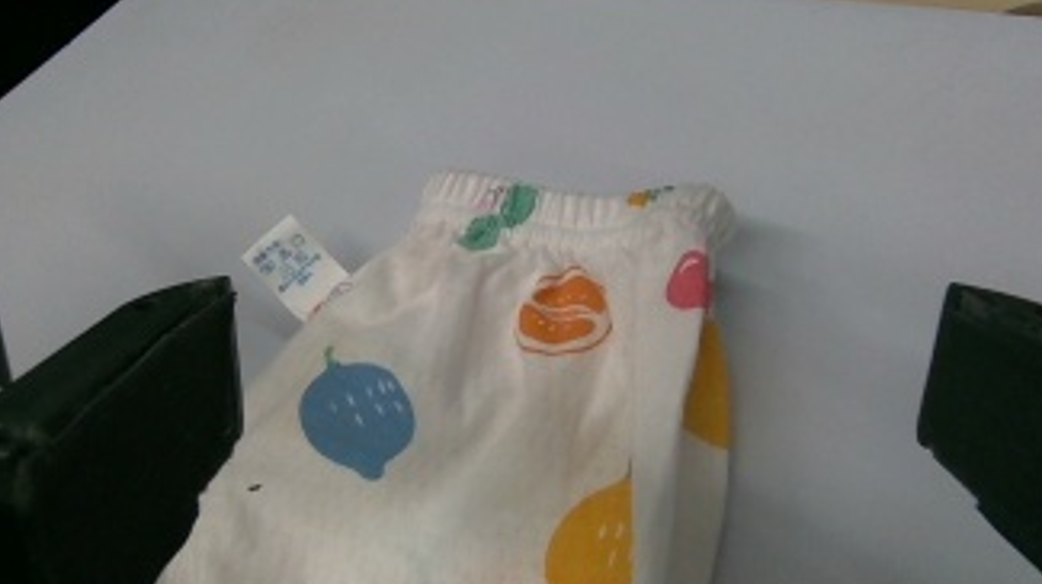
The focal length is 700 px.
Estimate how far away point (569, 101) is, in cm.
26.0
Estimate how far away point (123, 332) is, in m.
0.069
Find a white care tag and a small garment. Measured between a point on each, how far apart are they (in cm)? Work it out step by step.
White care tag: at (302, 274), depth ≈ 22.2 cm
Small garment: at (469, 482), depth ≈ 17.4 cm
Offset across the image ≈ 7.5 cm
Depth offset = 22.2 - 17.4 = 4.8 cm
Total distance = √(offset across the image² + depth offset²) = √(7.5² + 4.8²) = 8.9 cm
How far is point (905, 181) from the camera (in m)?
0.188
